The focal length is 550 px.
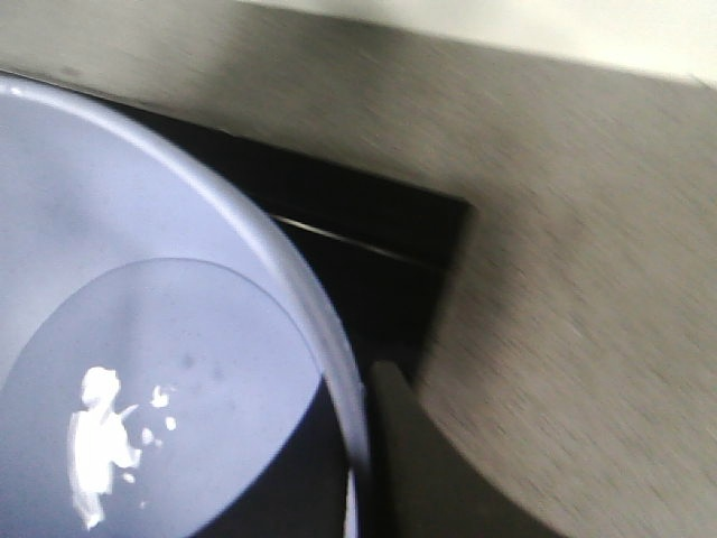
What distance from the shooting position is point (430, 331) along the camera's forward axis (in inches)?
12.73

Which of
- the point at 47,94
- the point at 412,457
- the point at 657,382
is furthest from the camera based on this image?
the point at 657,382

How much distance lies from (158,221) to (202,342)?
0.034 m

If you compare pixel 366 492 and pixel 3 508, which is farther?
pixel 3 508

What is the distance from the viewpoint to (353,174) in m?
0.362

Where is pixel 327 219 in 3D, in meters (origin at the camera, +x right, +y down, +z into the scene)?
(-0.023, -0.025, 0.358)

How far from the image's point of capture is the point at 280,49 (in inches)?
16.11

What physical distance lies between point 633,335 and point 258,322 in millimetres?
238

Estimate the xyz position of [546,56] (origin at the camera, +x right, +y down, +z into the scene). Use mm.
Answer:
(120, -131, 361)

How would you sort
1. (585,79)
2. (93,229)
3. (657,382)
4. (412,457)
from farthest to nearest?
(585,79), (657,382), (93,229), (412,457)

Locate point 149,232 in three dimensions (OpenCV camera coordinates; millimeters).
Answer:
(-55, -6, 142)

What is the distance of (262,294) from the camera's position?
0.461 feet

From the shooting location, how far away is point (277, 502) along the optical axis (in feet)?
0.225

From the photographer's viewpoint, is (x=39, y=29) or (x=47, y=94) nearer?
(x=47, y=94)

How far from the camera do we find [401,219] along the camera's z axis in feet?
1.138

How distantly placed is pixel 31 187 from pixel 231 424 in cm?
7.7

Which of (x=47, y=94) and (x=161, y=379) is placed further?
(x=161, y=379)

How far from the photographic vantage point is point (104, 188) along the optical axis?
0.133 meters

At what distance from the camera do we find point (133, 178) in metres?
0.128

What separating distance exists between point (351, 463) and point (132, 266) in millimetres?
92

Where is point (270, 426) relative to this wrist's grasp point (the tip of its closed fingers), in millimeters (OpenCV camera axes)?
(-24, 11, 23)

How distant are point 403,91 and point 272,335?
277 mm

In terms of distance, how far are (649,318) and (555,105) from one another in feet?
0.466

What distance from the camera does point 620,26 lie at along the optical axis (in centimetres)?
32.9

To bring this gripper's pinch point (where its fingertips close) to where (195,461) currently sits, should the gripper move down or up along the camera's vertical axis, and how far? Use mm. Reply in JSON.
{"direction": "down", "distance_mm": 21}

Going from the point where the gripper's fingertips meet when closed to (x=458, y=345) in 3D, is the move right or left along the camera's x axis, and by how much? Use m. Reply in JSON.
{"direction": "right", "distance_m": 0.055}

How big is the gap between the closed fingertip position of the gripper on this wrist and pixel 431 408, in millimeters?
208
